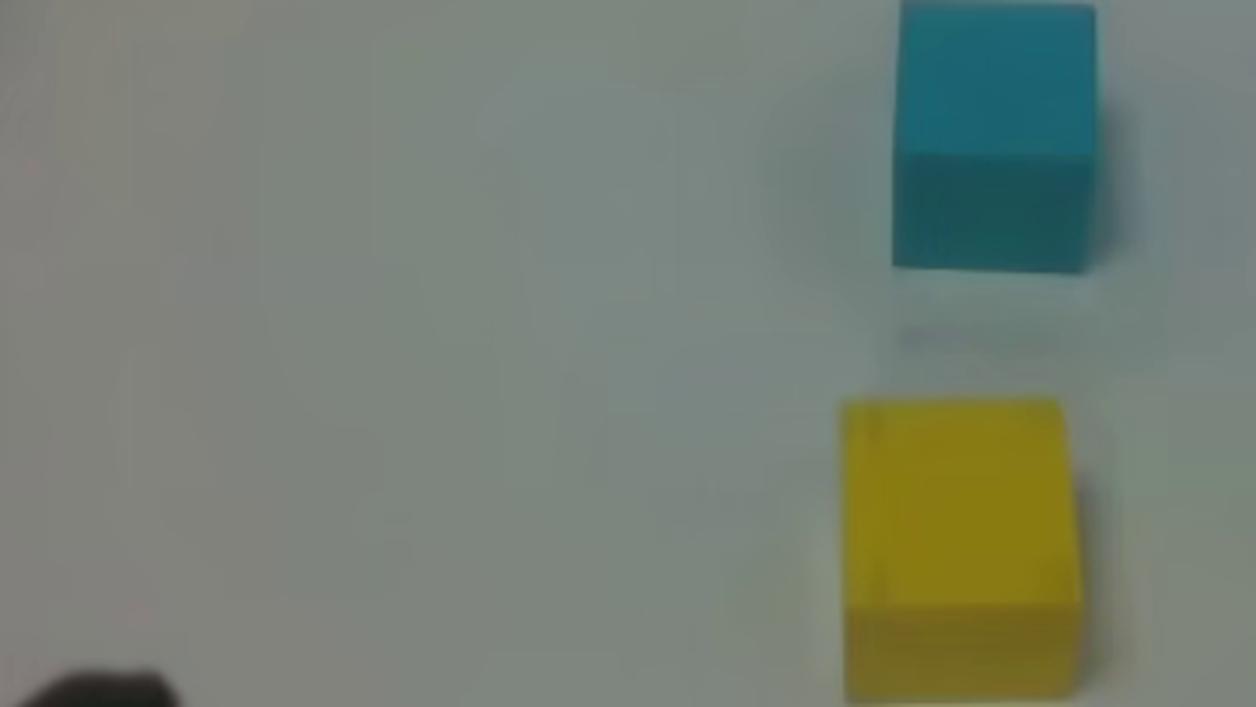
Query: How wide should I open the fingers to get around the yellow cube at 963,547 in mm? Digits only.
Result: 40
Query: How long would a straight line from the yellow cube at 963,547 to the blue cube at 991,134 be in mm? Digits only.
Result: 89
